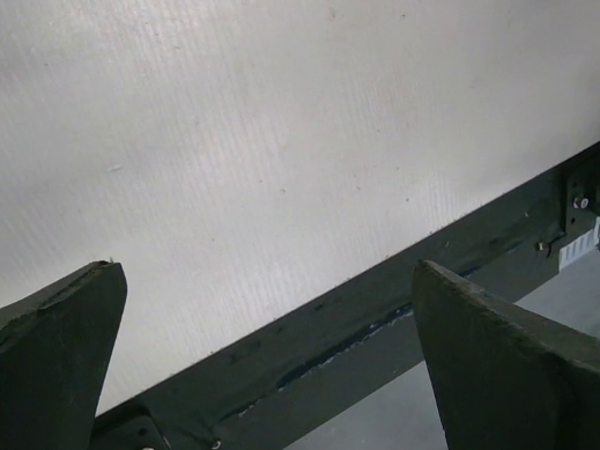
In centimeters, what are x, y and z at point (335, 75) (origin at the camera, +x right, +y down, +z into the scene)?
(2.2, -9.3, 31.2)

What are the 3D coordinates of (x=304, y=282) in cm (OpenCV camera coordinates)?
(0.3, 4.1, 36.1)

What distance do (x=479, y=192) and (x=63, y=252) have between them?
31.4 centimetres

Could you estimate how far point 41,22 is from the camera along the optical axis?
227 mm

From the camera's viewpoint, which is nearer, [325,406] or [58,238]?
[58,238]

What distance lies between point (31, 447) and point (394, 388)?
0.402 meters

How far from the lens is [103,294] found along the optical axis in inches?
5.11

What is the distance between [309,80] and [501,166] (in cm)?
19.6

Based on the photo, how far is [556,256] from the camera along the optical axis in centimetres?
50.5

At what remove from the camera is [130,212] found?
28.1 centimetres

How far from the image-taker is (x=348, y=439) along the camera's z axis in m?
0.454

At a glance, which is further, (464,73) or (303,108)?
(464,73)

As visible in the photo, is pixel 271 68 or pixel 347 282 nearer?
pixel 271 68

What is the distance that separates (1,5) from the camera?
0.217 m

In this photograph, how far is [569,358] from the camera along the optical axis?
0.258ft

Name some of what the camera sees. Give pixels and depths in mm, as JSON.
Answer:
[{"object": "black base plate", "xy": [376, 311], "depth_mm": 409}]

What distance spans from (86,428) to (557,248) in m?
0.487

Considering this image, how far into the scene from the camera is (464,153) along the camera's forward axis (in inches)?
15.34
